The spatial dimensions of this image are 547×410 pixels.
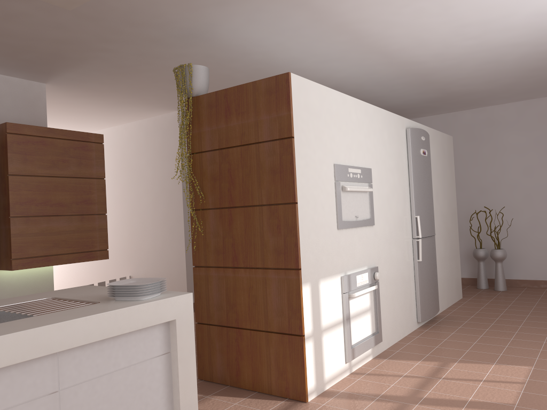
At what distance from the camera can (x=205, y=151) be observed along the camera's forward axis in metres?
3.30

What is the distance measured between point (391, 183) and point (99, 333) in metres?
2.99

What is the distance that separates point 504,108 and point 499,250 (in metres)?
1.96

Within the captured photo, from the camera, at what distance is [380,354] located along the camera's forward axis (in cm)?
372

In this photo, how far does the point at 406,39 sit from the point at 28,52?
9.80 ft

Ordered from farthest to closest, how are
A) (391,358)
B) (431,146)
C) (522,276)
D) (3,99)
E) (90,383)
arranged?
(522,276), (431,146), (3,99), (391,358), (90,383)

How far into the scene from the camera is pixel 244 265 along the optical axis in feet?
10.2

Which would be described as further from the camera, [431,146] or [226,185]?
[431,146]

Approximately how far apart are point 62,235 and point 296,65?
102 inches

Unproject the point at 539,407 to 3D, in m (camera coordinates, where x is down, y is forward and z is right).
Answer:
(1.11, 2.61, 1.47)

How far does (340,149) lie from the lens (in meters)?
3.38

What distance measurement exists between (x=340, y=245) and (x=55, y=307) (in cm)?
191

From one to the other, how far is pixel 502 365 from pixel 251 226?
2.02m

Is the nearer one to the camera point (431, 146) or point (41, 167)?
point (41, 167)

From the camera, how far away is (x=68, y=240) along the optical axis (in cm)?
420

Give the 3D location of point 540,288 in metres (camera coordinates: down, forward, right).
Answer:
(1.09, 6.23, 3.51)

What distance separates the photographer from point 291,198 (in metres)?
2.88

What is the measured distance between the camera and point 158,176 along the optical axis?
20.1 ft

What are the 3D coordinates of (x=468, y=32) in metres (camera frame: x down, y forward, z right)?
(-1.36, 3.74, 1.54)

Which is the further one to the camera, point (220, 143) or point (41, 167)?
point (41, 167)

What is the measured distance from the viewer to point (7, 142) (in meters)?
3.82

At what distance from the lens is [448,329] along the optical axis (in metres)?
4.36

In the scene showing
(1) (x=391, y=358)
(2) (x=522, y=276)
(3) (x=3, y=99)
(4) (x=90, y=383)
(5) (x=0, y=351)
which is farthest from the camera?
(2) (x=522, y=276)
